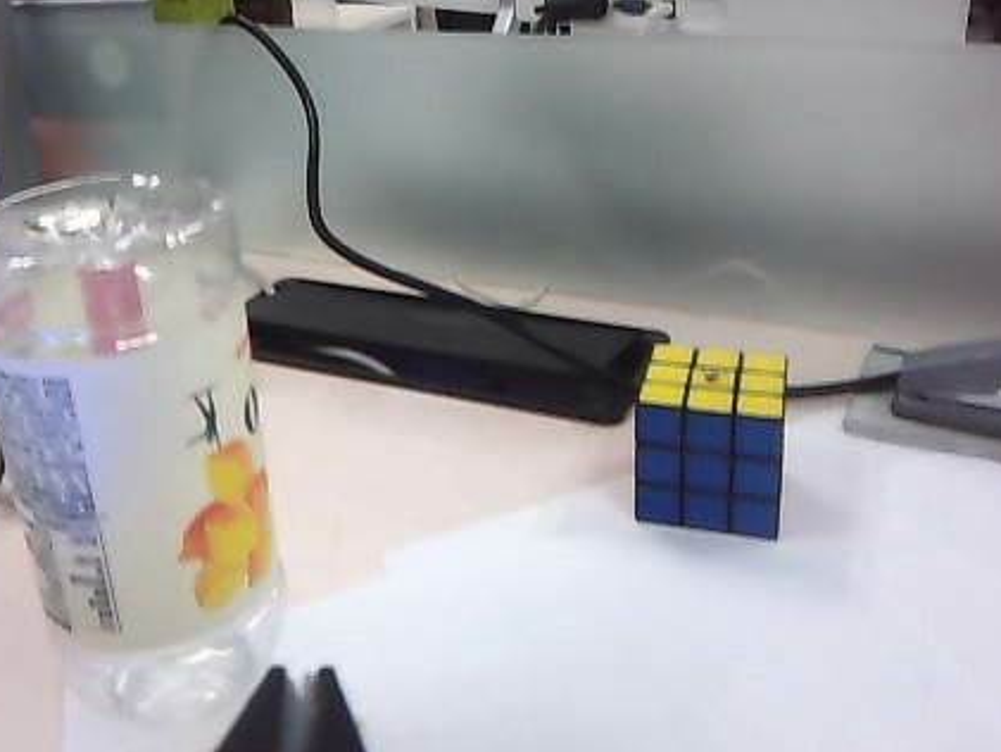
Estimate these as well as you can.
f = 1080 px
Could a parallel gripper set to 0.023 m close around the colourful cube near <709, 420>? (yes/no)
no
Tell me the distance between the camera and the bottle near <96, 282>. Measure in metres. Digits only.
0.237
For the log: distance between the bottle near <96, 282> and the colourful cube near <709, 420> in metres? Digits only.
0.277
